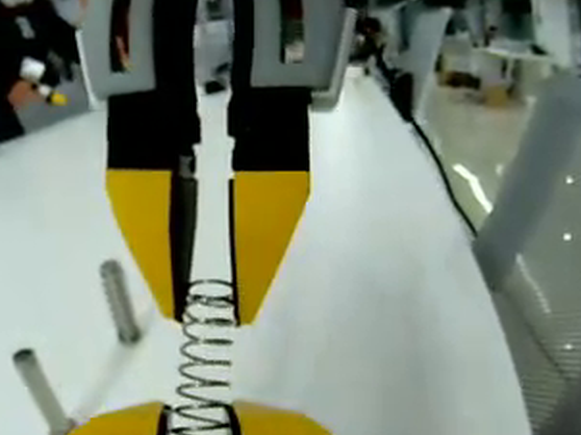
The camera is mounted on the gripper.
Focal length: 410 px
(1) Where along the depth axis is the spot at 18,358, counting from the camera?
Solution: Its depth is about 14.4 centimetres.
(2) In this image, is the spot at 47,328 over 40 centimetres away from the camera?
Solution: No.
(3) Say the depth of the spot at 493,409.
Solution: Looks like 18.4 centimetres.
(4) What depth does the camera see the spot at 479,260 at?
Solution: I'd say 33.6 centimetres.
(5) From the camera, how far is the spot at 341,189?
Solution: Maybe 47.7 centimetres.
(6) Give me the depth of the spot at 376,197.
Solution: Somewhere near 45.3 centimetres.
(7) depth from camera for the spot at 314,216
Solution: That's 41.4 centimetres.
